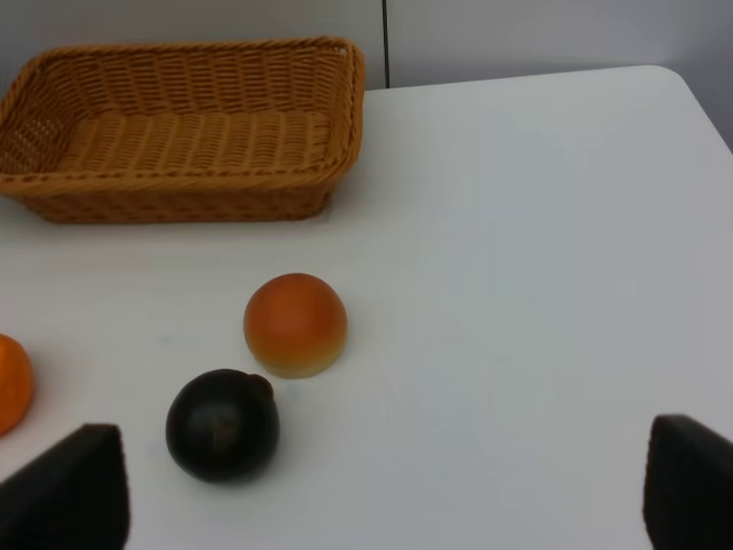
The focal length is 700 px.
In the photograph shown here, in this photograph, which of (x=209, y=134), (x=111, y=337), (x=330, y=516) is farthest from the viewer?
(x=209, y=134)

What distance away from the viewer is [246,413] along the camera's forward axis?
0.377 meters

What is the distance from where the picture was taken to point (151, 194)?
0.508m

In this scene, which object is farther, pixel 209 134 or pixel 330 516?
pixel 209 134

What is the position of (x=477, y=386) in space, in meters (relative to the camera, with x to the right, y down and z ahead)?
(0.068, 0.070, 0.441)

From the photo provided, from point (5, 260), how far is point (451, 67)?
442 millimetres

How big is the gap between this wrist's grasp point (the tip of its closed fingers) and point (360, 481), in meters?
0.295

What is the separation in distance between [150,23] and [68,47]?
7.7 cm

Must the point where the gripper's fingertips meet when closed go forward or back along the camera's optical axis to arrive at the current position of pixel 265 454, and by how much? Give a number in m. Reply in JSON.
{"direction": "forward", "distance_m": 0.265}

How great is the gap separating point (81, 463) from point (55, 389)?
392 millimetres

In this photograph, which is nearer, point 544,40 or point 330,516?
point 330,516

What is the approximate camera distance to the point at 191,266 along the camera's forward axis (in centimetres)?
51.9

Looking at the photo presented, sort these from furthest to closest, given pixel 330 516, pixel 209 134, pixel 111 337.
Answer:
pixel 209 134, pixel 111 337, pixel 330 516

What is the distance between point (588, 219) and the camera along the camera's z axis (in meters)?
0.538

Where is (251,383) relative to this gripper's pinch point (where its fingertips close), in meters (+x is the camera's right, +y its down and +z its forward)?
(-0.069, 0.031, 0.274)

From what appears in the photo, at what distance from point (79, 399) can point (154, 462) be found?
7.2cm

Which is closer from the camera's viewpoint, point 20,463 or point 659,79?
point 20,463

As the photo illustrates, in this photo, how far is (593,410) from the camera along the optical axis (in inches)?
16.79

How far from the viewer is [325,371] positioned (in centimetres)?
45.3

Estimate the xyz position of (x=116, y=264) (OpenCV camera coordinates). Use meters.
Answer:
(-0.189, -0.009, 0.524)

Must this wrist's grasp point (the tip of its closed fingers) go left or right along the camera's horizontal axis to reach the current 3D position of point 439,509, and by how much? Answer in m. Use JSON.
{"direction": "right", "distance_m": 0.036}

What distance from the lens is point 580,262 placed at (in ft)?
1.667

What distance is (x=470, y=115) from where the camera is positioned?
2.088 feet

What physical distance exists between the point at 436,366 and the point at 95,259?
27.0 cm

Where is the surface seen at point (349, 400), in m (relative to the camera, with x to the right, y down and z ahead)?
(-0.012, 0.078, 0.438)

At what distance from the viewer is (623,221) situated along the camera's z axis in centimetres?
53.5

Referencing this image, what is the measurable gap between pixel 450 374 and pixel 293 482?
11.9 cm
